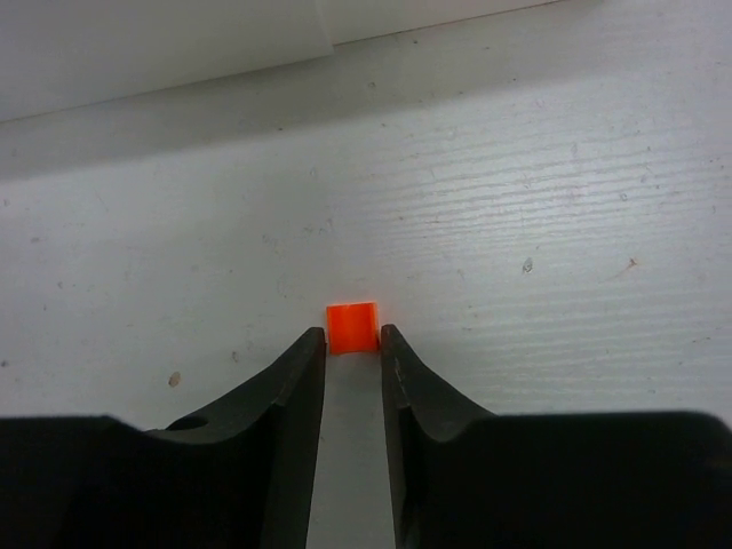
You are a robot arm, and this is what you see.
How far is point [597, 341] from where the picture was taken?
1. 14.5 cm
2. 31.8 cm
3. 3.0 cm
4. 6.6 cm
1
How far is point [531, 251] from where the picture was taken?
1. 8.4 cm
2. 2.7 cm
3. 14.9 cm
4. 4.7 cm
3
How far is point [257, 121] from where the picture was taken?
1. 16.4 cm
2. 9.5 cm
1
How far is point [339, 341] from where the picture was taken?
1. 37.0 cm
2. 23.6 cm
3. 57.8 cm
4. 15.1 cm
4
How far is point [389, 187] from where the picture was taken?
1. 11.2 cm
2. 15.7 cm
2
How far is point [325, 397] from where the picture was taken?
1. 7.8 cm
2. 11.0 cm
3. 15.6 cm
3
